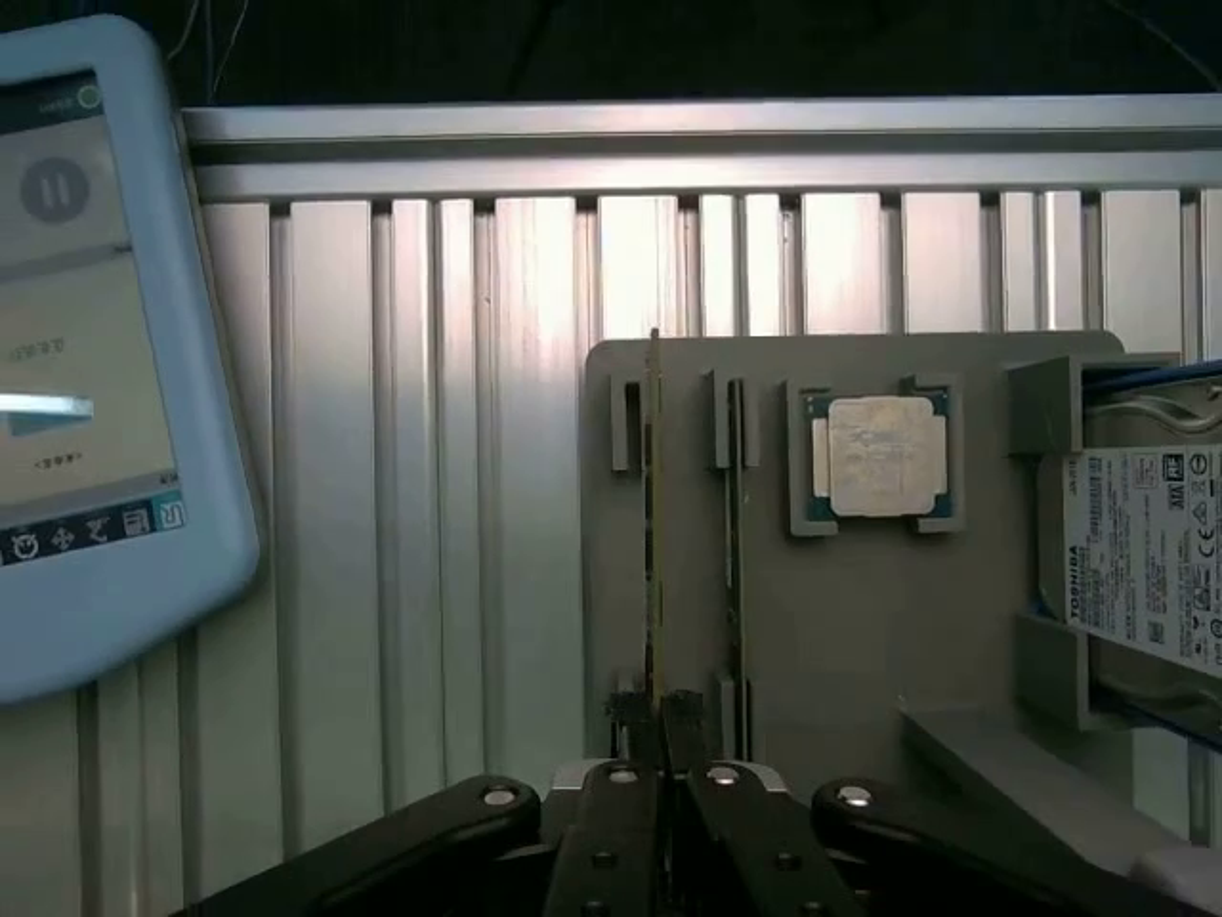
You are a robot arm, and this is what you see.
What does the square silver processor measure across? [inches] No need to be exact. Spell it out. Two inches.
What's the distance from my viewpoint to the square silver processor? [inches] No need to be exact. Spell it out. Eleven inches.
